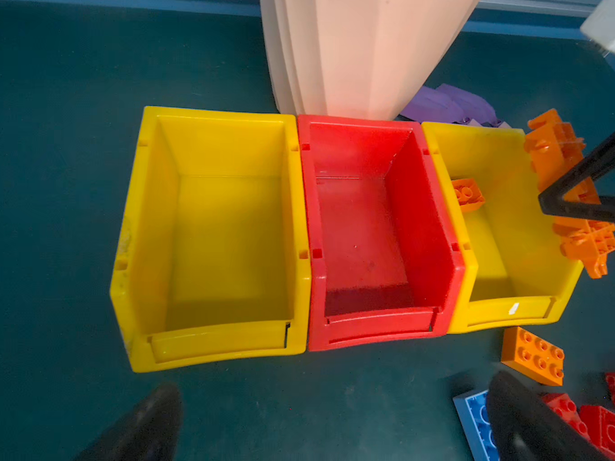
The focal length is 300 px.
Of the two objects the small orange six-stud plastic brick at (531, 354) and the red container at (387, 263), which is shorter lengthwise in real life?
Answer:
the small orange six-stud plastic brick
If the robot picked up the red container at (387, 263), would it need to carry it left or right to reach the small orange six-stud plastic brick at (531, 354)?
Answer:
right
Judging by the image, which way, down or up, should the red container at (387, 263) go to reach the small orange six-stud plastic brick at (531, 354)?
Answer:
down
